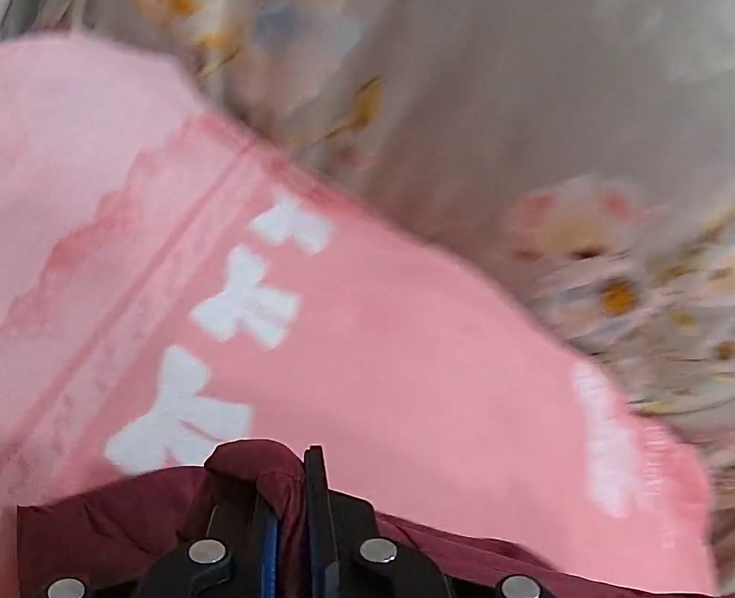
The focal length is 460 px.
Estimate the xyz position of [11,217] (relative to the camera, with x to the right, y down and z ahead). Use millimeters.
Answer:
(-283, -75, 287)

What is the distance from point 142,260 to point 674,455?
1.02m

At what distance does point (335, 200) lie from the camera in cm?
59.9

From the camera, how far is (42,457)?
0.22 meters

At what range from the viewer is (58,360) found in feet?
0.89

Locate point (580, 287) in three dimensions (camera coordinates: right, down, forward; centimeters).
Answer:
(33.0, -2.3, 65.7)

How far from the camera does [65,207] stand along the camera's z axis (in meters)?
0.32

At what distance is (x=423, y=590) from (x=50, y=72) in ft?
1.66

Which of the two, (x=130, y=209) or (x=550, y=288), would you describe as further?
(x=550, y=288)

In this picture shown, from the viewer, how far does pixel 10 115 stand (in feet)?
0.98

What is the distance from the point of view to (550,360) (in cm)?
69.1

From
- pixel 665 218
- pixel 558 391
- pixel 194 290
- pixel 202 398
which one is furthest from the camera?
pixel 558 391

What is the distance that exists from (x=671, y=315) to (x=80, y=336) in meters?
0.81

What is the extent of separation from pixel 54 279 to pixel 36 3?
1.094ft

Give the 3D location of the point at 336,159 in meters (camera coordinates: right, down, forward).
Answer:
(-0.035, -0.178, 0.569)

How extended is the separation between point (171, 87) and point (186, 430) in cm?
40.1

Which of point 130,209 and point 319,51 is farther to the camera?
point 319,51

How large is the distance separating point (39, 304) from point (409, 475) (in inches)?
13.97

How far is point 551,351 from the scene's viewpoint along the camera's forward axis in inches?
28.11

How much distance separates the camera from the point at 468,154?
1.714ft

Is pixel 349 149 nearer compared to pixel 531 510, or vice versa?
pixel 531 510

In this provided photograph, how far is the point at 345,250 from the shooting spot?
1.825 ft

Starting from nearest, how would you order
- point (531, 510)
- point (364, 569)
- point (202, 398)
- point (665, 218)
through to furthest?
point (364, 569)
point (202, 398)
point (531, 510)
point (665, 218)
